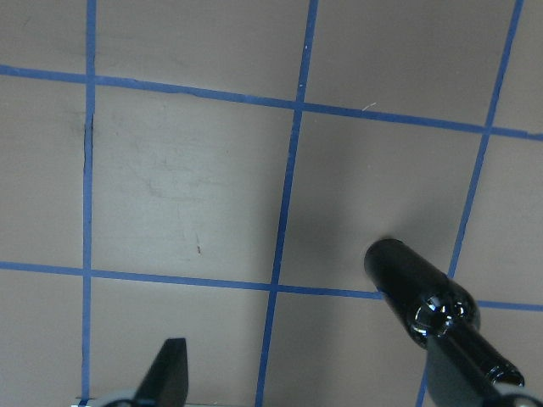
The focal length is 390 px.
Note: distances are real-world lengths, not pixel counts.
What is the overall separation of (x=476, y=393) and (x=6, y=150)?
1.700 feet

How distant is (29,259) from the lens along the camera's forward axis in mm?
488

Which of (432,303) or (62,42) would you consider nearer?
(432,303)

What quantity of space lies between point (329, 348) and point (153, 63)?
434 millimetres

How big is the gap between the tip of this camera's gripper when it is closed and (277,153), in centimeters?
34.1

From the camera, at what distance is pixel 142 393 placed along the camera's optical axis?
111 mm

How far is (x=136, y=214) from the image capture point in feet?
1.59

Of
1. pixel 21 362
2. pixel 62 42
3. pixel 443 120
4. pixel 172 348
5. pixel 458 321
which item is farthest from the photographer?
pixel 21 362

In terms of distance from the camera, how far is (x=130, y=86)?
44.8 cm

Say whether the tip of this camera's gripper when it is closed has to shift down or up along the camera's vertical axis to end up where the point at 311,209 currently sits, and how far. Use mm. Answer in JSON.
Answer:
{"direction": "up", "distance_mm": 51}

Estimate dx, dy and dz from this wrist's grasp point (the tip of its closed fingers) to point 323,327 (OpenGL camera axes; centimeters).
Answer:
(5.5, -11.4, -38.2)

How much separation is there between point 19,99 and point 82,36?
10.3 centimetres

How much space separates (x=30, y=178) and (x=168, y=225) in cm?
16.9

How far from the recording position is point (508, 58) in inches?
18.60

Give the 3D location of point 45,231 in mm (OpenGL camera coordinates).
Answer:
(-282, -35, -481)

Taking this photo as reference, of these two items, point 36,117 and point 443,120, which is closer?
point 36,117

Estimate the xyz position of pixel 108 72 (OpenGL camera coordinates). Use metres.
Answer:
(-0.189, 0.147, -0.443)

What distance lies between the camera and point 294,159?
1.585 ft

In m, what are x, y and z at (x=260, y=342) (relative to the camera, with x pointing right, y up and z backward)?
(-0.020, -0.192, -0.540)

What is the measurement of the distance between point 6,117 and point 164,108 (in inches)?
7.03

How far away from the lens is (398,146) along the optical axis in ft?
1.60

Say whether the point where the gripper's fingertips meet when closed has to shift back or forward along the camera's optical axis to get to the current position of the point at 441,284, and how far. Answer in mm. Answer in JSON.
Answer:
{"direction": "forward", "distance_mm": 219}

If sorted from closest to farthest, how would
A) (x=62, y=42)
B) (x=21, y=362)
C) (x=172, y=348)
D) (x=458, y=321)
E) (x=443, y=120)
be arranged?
(x=172, y=348), (x=458, y=321), (x=62, y=42), (x=443, y=120), (x=21, y=362)

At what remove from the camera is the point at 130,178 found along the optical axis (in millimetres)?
474

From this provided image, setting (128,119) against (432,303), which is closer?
(432,303)

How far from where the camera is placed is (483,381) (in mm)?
113

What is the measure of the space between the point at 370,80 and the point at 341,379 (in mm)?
412
